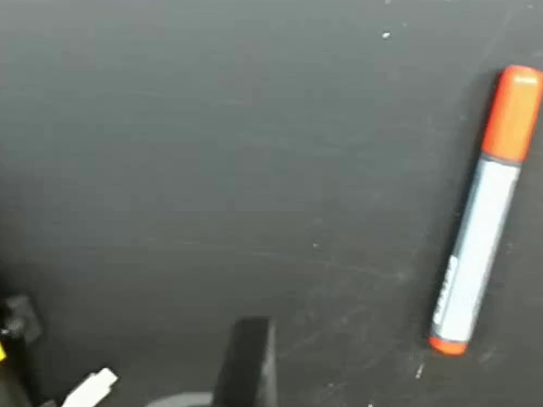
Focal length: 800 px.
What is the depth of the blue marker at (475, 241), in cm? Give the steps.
Physical size ≈ 13.2 cm
Edges: (443, 354), (527, 66)
Size in pixels = √((527 - 443)² + (354 - 66)²) = 300 px
Depth = focal length · physical size / size in pixels = 800 · 13.2 / 300 = 35.2 cm
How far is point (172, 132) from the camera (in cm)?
33.7
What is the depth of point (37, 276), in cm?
35.6
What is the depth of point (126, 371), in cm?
37.7
